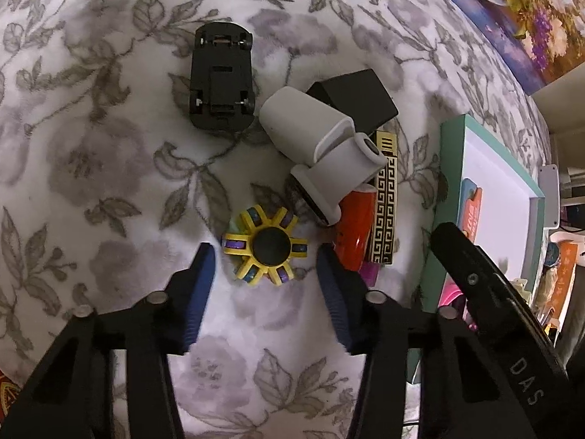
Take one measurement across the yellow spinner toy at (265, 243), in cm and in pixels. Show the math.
Real span ~ 3.7 cm
Endpoints: (247, 209), (285, 282)
Span in pixels = sqrt((285 - 247)**2 + (282 - 209)**2) = 82 px
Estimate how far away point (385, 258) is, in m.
0.132
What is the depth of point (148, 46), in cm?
14.1
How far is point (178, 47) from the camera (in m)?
0.146
